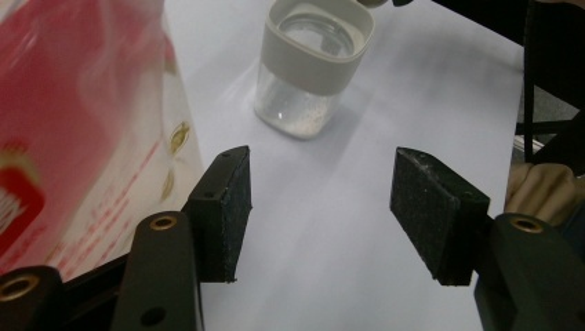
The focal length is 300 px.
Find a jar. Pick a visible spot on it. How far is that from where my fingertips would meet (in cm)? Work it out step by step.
Where the fingertips would meet: at (319, 170), depth: about 11.2 cm
Jar: at (312, 65), depth: about 20.6 cm
Ahead = object depth - fingertip depth = 20.6 - 11.2 = 9.4 cm
Right of the fingertips: about 0.4 cm
Down from the fingertips: about -7.1 cm
Total distance = sqrt(ahead^2 + right^2 + down^2) = sqrt(9.4^2 + 0.4^2 + (-7.1)^2) = 11.8 cm
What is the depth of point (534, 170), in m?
0.368
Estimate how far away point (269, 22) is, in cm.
20.2
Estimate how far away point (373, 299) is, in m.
0.234
